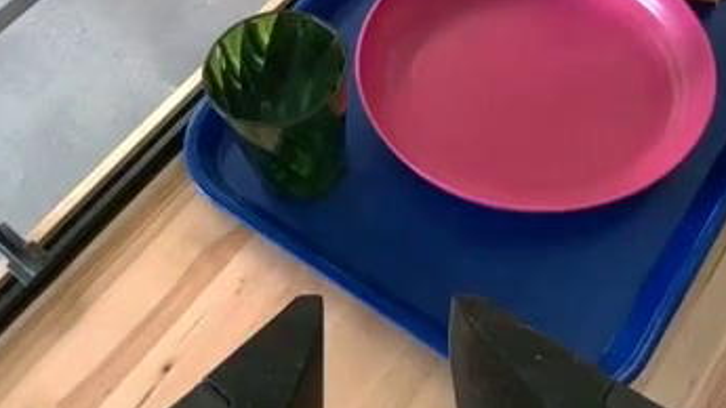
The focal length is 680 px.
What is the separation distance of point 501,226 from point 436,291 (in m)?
0.07

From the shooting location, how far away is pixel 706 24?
1.815ft

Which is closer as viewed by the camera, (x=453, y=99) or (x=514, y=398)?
(x=514, y=398)

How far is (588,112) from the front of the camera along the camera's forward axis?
50.8 cm

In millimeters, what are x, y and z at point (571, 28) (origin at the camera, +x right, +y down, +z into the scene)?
(164, -139, 546)

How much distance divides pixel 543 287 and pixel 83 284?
32.1 cm

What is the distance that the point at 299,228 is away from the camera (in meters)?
0.49

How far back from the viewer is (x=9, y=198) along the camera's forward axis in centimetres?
153.5

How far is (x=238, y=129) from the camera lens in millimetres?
417

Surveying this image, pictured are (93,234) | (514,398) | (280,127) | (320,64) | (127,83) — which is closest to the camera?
(514,398)

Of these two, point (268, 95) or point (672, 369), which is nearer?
point (672, 369)

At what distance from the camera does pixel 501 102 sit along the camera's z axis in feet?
1.70

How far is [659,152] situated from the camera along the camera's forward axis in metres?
0.47

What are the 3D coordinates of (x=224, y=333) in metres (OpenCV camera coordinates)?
(-0.094, 0.087, 0.454)

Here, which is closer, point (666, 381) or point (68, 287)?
point (666, 381)

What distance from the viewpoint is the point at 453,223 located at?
1.582ft

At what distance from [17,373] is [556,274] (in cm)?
36.9

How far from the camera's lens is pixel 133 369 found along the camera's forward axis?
0.45 meters

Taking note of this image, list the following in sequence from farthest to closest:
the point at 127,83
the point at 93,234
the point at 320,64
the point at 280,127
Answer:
the point at 127,83 > the point at 93,234 > the point at 320,64 > the point at 280,127

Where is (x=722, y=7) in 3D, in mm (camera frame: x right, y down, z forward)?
(290, -159, 561)

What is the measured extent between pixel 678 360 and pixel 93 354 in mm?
379

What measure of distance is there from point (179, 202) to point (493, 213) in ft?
0.76

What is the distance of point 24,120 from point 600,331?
62.45 inches
